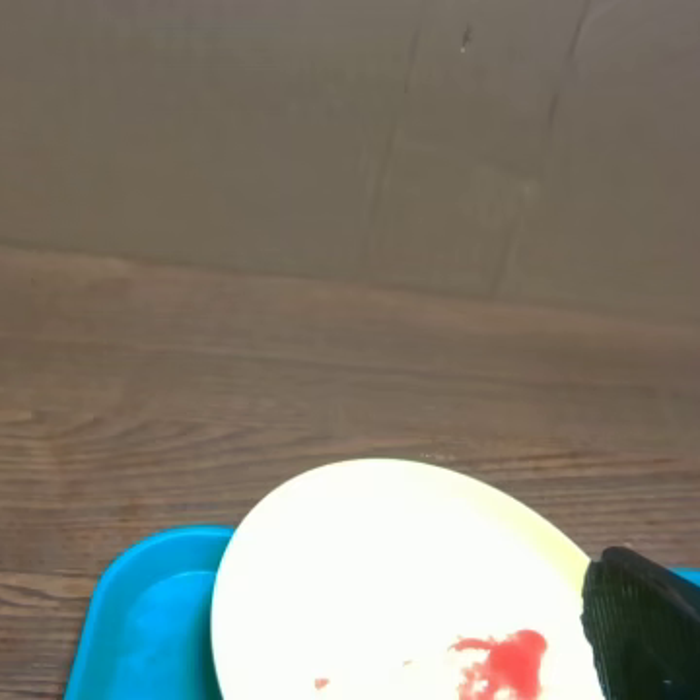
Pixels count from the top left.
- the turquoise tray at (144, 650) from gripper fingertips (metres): 0.192
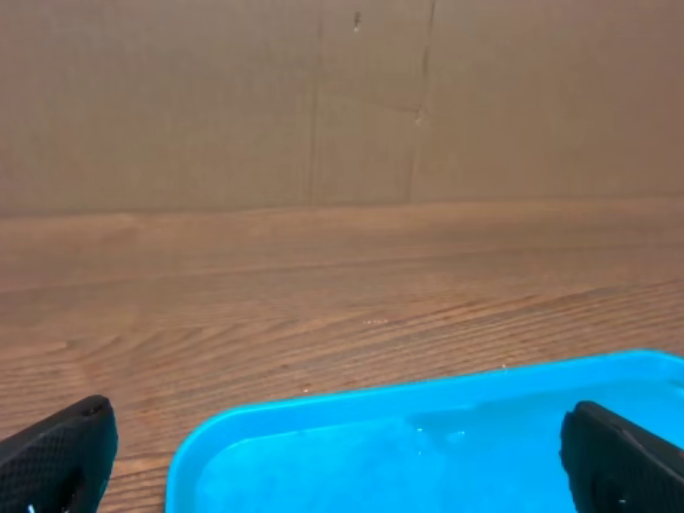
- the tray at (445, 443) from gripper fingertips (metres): 0.235
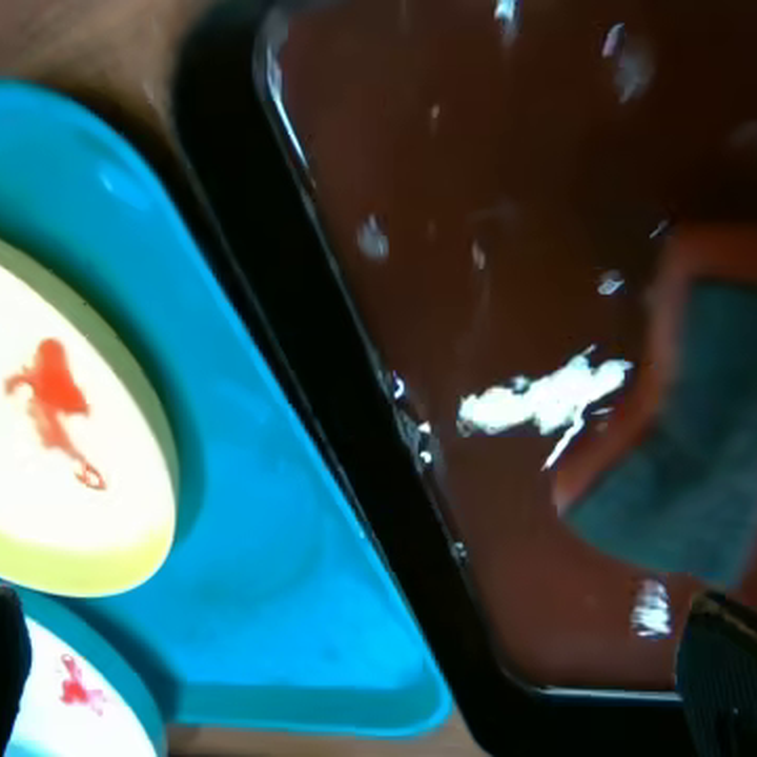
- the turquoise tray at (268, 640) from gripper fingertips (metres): 0.243
